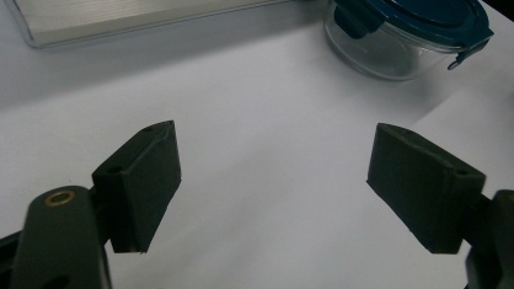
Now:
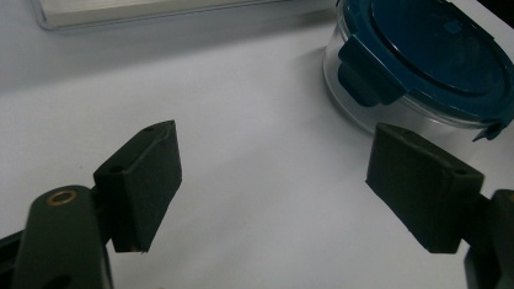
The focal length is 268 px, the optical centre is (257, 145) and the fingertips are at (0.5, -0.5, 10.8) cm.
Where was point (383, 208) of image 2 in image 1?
[385, 208]
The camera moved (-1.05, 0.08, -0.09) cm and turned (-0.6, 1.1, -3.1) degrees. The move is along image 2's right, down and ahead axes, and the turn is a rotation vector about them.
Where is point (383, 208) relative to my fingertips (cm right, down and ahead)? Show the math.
Match in image 1: (385, 208)
Lens distortion: small
With the camera's turn undone = (385, 208) rotated by (0.6, -1.1, 3.1) degrees = (375, 211)
Shift in x = 375 - 383 = -8 px, too small to triangulate
Depth: about 19.4 cm
Right of the camera = (x - centre x) * depth / focal length = (383 - 257) * 19.4 / 268 = 9.1 cm
Down from the camera = (y - centre y) * depth / focal length = (208 - 145) * 19.4 / 268 = 4.6 cm
Offset = (right, down, depth) - fingertips = (9.1, 4.6, 19.4) - (0.5, -0.5, 10.8) = (8.6, 5.1, 8.6) cm
Between the fingers? no
